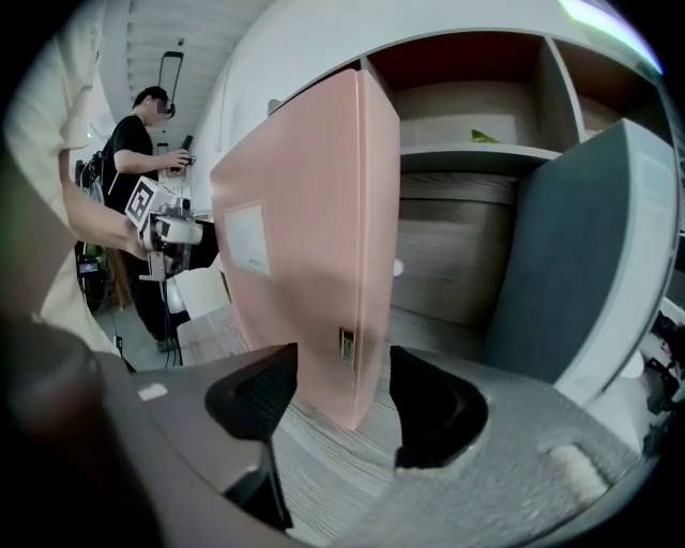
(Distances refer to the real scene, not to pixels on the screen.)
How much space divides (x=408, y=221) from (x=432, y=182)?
0.326 ft

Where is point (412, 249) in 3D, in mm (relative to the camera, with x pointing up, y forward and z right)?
(48, 359, 165)

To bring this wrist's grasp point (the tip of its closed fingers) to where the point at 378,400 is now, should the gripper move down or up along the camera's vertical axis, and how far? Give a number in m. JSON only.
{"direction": "down", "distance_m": 0.136}

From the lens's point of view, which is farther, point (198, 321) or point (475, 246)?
point (198, 321)

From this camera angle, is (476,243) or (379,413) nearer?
(379,413)

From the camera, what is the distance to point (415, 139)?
0.884ft

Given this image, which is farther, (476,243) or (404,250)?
(404,250)

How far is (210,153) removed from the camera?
110.9 centimetres

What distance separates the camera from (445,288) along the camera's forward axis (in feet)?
1.097

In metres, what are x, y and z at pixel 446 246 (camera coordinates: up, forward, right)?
(0.051, 0.310, 0.225)

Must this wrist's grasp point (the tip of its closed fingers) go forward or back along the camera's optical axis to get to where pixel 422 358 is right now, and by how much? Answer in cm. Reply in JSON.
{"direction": "back", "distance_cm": 4.2}

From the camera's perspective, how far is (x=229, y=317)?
375 millimetres

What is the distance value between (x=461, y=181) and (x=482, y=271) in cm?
18.6

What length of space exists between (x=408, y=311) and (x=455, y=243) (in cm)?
20.9

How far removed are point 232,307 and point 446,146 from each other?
1.942 ft

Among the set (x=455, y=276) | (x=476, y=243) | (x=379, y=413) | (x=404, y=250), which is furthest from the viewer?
(x=404, y=250)

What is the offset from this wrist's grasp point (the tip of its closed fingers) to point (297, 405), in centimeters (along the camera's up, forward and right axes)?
(-14.3, 8.4, -5.8)

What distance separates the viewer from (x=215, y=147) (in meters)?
0.997

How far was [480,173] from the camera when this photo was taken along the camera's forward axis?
211 millimetres

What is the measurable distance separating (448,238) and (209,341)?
572mm

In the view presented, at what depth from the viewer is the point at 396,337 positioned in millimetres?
321

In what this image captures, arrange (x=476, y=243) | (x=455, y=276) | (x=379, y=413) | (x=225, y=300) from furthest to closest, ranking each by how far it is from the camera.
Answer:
(x=225, y=300), (x=455, y=276), (x=476, y=243), (x=379, y=413)

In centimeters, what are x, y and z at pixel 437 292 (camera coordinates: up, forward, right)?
(-5.4, 35.0, 22.7)

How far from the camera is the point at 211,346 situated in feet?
0.900

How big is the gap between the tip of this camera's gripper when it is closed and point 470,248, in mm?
337

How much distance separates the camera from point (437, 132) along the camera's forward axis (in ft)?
0.783

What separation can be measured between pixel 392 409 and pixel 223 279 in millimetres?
1143
